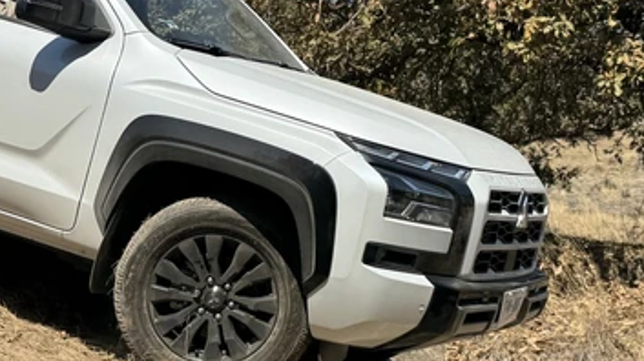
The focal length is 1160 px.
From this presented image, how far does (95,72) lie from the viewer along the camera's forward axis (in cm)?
504

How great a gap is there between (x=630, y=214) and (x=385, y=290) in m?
18.5

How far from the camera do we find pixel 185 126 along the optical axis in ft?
15.8

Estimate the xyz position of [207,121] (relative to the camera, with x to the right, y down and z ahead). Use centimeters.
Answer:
(-48, -25, 481)

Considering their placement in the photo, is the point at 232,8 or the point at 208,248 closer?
the point at 208,248

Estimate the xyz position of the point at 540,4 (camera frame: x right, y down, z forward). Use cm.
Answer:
(167, -135, 908)

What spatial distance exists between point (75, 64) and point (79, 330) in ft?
5.06

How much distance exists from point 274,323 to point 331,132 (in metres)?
0.82

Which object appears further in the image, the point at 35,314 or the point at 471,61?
the point at 471,61

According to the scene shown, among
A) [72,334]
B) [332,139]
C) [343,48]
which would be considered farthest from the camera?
[343,48]

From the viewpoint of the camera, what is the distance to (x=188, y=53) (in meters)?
5.08

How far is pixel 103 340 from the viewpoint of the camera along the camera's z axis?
5.80m

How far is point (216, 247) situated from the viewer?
484 centimetres

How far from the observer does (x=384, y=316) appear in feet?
14.9

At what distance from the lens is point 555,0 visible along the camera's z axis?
9131 millimetres

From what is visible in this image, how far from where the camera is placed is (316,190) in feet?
14.8

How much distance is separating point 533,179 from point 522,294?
1.83ft

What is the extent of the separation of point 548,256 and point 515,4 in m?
2.47

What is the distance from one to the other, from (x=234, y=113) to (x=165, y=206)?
0.62 m

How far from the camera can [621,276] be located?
34.8 ft

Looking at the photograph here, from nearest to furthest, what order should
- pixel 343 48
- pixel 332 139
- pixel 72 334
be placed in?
pixel 332 139 → pixel 72 334 → pixel 343 48

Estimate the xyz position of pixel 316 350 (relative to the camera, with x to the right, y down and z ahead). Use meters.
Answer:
(-0.03, 0.83, 5.66)

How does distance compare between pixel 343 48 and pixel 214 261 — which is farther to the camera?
pixel 343 48
